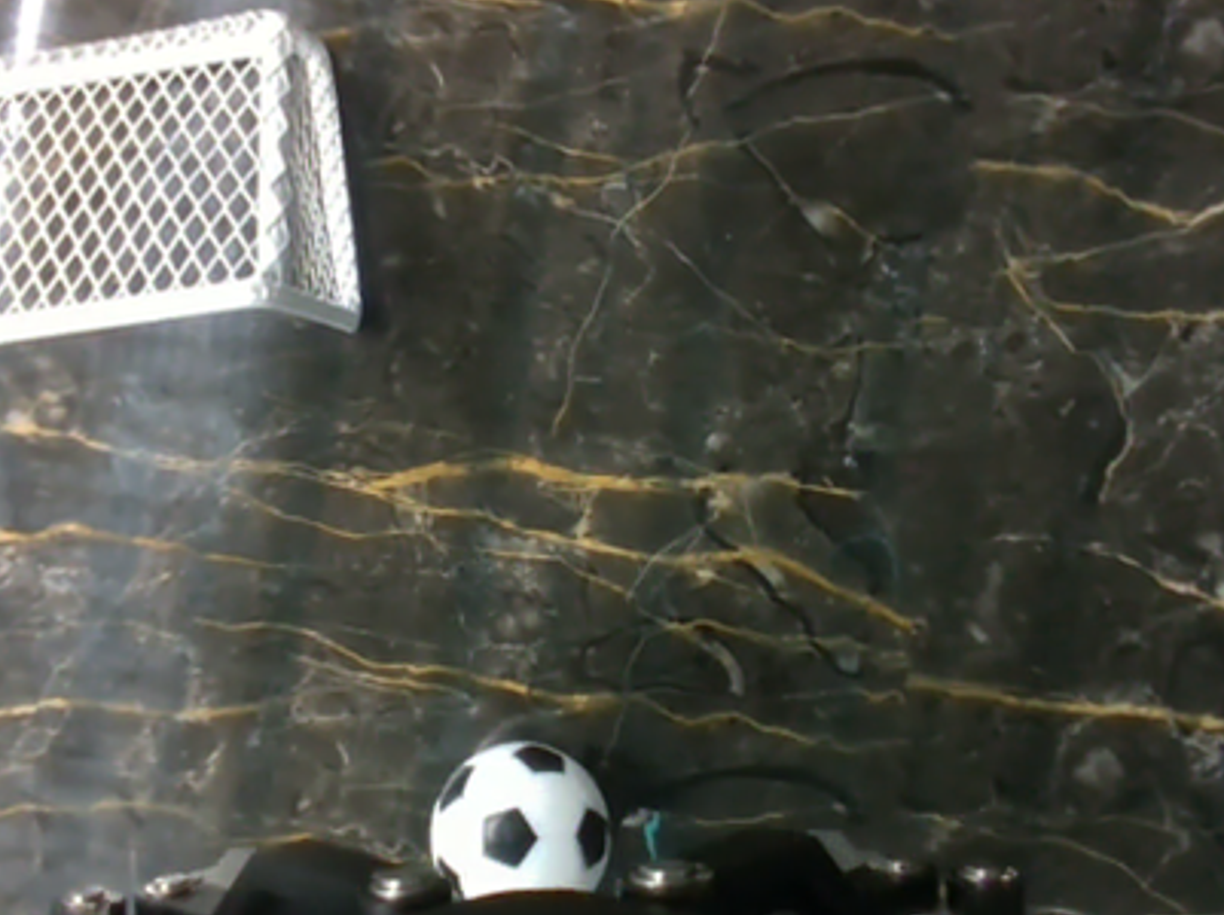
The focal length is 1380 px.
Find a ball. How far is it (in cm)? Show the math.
Pixel: (520, 828)
Edge pixels: (433, 825), (606, 811)
Apparent size = √((606 − 433)² + (825 − 811)²) = 174 px
Real size ≈ 3.3 cm
Distance = focal length × real size ÷ apparent size = 1380 × 3.3 ÷ 174 = 26.2 cm
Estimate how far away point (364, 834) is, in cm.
29.6
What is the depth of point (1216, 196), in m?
0.276
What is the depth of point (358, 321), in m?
0.290
